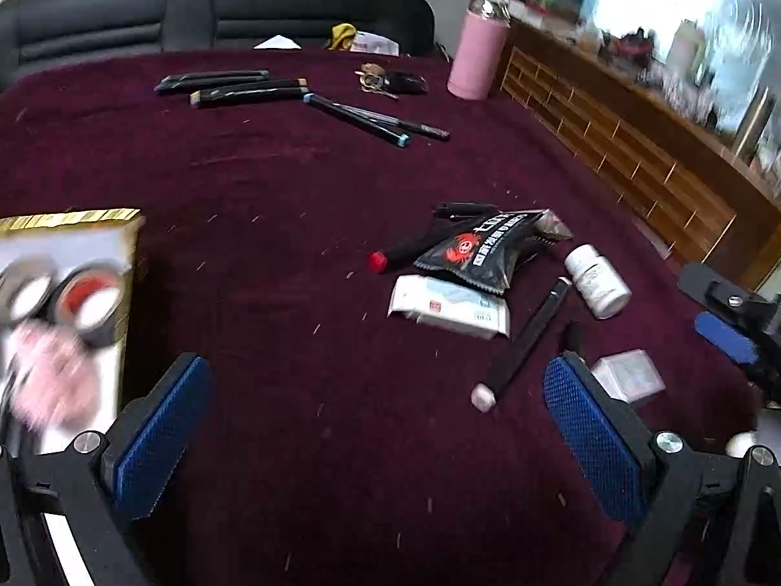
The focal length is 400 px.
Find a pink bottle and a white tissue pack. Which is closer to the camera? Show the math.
Pink bottle: pixel (480, 49), depth ≈ 53.1 cm
White tissue pack: pixel (448, 308), depth ≈ 26.1 cm
Compare the depths: 26.1 < 53.1
Closer to the camera: white tissue pack
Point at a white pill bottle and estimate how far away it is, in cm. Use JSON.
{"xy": [597, 279], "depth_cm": 29.7}
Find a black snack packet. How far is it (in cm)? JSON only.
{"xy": [487, 247], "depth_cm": 29.3}
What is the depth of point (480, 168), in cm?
43.4
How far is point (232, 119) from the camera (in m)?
0.418
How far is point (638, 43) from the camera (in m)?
0.837
